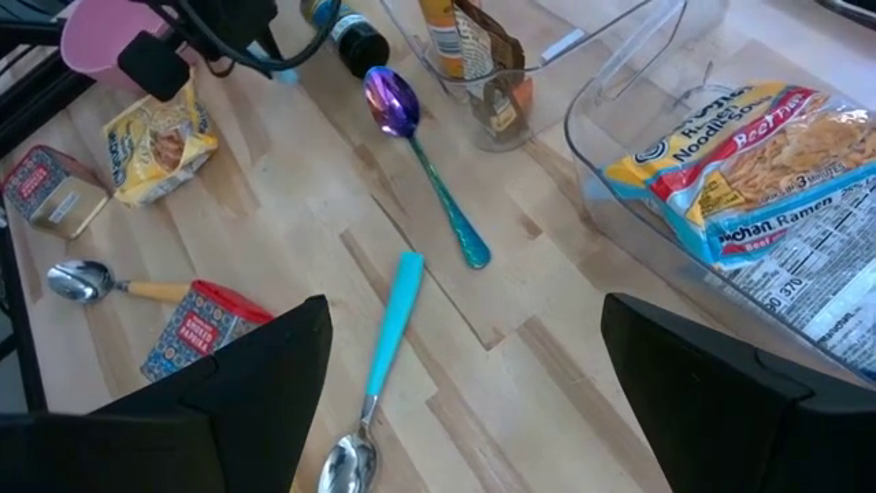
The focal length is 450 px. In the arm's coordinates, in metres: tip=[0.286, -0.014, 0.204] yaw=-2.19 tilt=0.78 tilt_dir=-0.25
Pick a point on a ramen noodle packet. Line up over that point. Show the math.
Ramen noodle packet: at (761, 162)
Going straight down, the gripper lands at: (559, 376)
Gap right in the picture ≈ 0.124 m
Gap up in the picture ≈ 0.107 m
Picture right, in the arm's axes = (cos(yaw), sin(yaw)) = (cos(-2.19), sin(-2.19)) = (-0.580, -0.814)
Picture up, in the arm's axes = (-sin(yaw), cos(yaw)) = (0.814, -0.580)
Move = gap right × picture right + gap up × picture up = 0.124 × (-0.580, -0.814) + 0.107 × (0.814, -0.580) = (0.015, -0.163) m
Goal = tip + move = (0.286, -0.014) + (0.015, -0.163) = (0.301, -0.177) m
Length of the move = √(0.015² + (-0.163)²) = 0.164 m
Lined up already (within 0.02 m)? 0.164 ≥ 0.02, so no
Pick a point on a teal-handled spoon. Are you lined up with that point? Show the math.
Teal-handled spoon: at (393, 103)
Going straight down, the gripper lands at: (559, 376)
Gap right in the picture ≈ -0.114 m
Gap up in the picture ≈ 0.224 m
Picture right, in the arm's axes = (cos(yaw), sin(yaw)) = (cos(-2.19), sin(-2.19)) = (-0.580, -0.814)
Picture up, in the arm's axes = (-sin(yaw), cos(yaw)) = (0.814, -0.580)
Move = gap right × picture right + gap up × picture up = -0.114 × (-0.580, -0.814) + 0.224 × (0.814, -0.580) = (0.248, -0.037) m
Goal = tip + move = (0.286, -0.014) + (0.248, -0.037) = (0.534, -0.051) m
Length of the move = √(0.248² + (-0.037)²) = 0.251 m
Lined up (within 0.02 m)? 0.251 ≥ 0.02, so no
